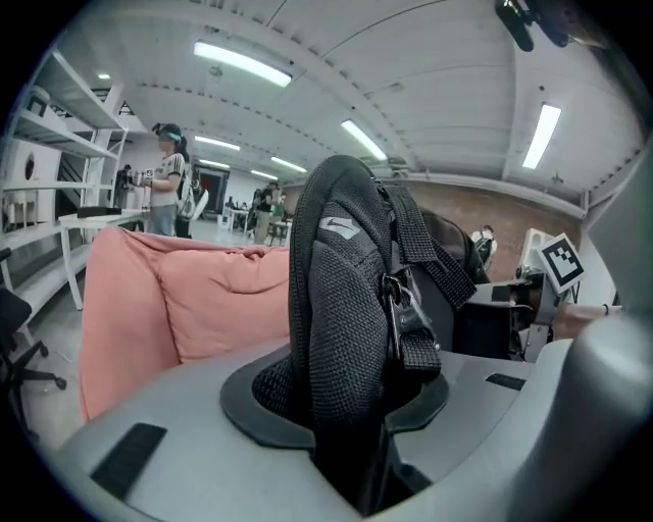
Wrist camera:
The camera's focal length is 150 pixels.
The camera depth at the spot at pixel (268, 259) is 0.36 m.
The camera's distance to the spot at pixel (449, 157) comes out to 2.33 m.
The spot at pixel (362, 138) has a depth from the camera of 2.25 m.
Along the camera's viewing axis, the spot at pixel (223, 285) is 0.26 m out.
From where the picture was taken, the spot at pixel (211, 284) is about 0.24 m away.
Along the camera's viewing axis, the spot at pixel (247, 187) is 5.15 m out.
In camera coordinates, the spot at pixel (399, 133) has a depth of 2.24 m.
